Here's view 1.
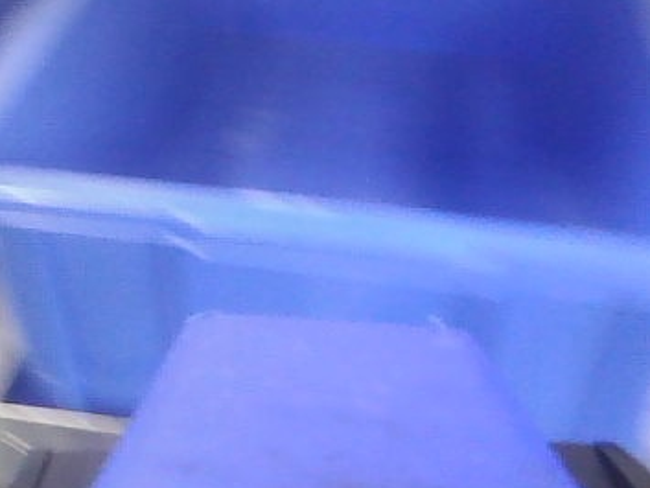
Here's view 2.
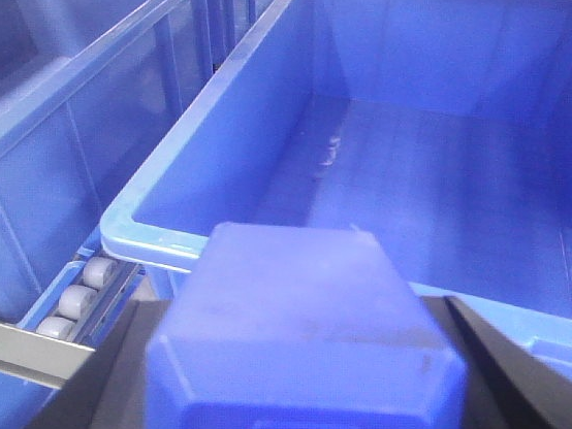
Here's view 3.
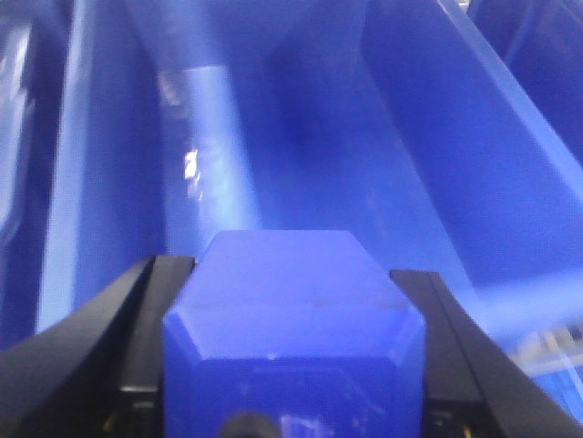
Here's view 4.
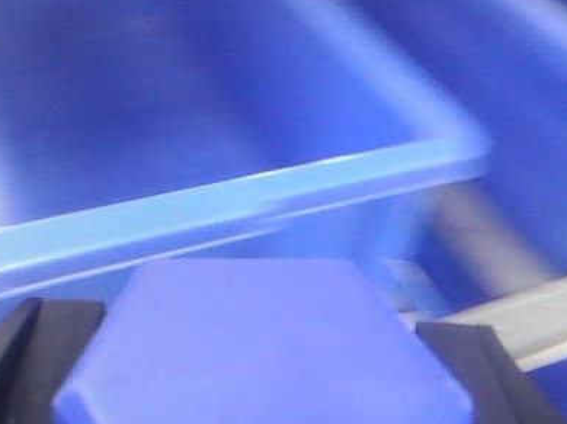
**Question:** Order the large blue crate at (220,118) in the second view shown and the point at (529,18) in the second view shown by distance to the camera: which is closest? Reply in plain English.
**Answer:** The large blue crate at (220,118) in the second view shown sits closer.

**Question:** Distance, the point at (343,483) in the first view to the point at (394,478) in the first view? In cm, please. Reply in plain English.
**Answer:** roughly 0.5cm

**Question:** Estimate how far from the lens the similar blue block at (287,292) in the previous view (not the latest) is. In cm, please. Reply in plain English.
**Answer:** Somewhere near 8.0cm.

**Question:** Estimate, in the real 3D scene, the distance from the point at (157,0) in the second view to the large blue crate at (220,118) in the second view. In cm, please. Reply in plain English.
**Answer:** The distance is about 21.3cm.

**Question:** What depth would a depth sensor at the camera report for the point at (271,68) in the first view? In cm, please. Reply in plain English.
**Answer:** 77.8cm or so.

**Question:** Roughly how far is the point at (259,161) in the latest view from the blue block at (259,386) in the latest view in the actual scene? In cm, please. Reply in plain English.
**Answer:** Close to 48.5cm.

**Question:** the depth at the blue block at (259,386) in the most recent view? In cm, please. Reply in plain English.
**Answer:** Roughly 7.9cm from the viewpoint.

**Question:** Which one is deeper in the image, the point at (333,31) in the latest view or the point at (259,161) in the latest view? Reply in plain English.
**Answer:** The point at (259,161) in the latest view is farther.

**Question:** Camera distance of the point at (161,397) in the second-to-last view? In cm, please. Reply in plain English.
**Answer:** Maybe 7.5cm.

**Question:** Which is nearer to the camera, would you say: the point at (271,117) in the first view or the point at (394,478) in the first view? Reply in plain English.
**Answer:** The point at (394,478) in the first view is closer.

